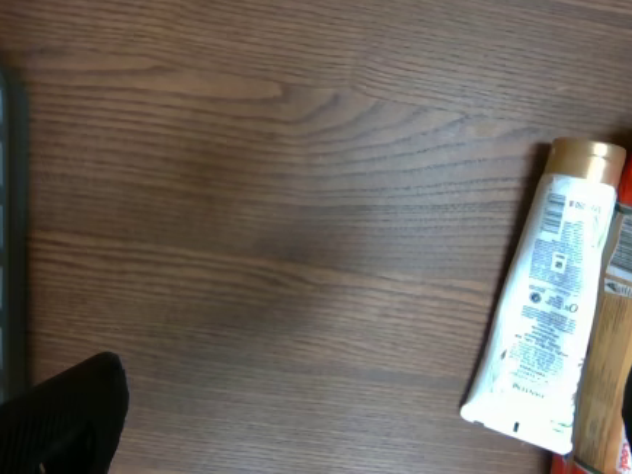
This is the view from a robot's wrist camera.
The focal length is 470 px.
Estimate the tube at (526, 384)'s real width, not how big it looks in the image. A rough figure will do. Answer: About 6 centimeters
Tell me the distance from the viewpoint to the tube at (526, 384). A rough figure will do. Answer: About 32 centimeters
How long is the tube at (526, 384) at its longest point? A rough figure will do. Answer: About 21 centimeters
